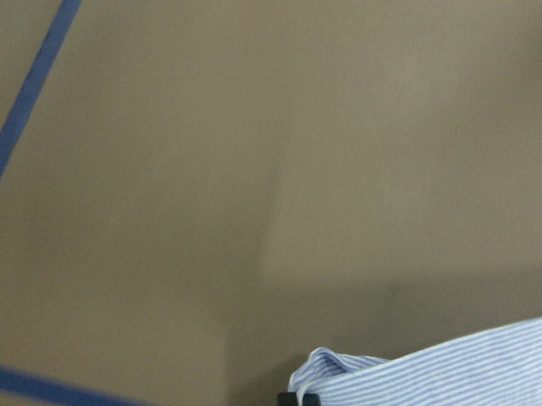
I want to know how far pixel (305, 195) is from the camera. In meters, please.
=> 0.220
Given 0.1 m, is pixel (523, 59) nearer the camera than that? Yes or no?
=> no
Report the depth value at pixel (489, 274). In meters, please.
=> 0.229
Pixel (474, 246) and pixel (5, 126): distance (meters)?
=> 0.264
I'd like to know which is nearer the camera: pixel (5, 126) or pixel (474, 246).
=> pixel (5, 126)
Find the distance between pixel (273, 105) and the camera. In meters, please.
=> 0.227
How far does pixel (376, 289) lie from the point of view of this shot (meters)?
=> 0.216
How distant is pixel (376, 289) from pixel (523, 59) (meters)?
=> 0.192
